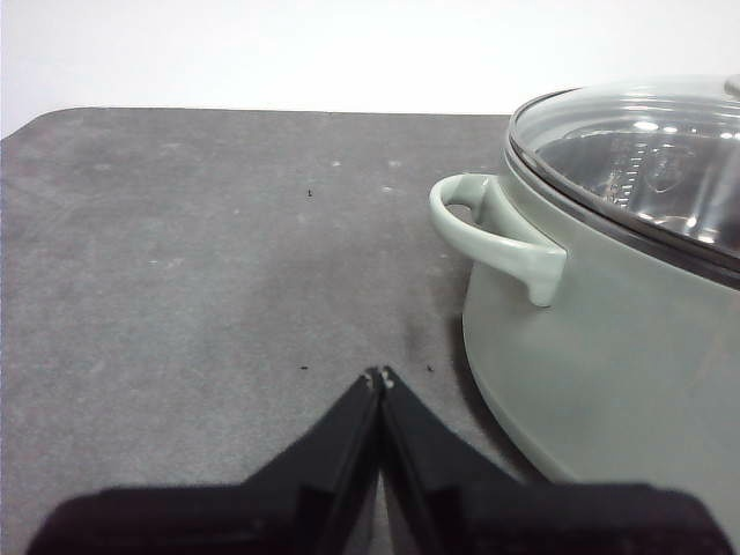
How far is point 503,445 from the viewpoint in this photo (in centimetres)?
26.7

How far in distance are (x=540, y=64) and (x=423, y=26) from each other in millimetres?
177

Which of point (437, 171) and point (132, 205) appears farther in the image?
point (437, 171)

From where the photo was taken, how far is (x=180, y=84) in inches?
28.29

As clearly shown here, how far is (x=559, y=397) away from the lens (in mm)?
207

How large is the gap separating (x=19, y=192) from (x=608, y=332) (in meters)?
0.52

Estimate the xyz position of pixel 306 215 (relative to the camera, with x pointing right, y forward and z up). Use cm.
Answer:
(-6.5, 47.3, 5.7)

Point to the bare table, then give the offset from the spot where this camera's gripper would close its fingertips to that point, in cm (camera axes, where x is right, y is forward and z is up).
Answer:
(209, 254), offset (-13.1, 27.6, 4.5)

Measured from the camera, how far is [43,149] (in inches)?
22.81

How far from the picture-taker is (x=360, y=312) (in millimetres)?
356

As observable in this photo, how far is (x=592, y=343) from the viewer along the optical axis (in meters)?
0.19

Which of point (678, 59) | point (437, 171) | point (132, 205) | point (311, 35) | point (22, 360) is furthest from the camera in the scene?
point (678, 59)

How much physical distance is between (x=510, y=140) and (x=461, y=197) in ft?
0.11

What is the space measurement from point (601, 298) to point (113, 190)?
1.530 ft

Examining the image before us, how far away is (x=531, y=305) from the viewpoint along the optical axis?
20.7 centimetres

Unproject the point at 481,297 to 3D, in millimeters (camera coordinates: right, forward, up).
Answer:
(50, 257, -10)

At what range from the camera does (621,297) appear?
0.17 meters

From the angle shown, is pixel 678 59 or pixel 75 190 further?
pixel 678 59
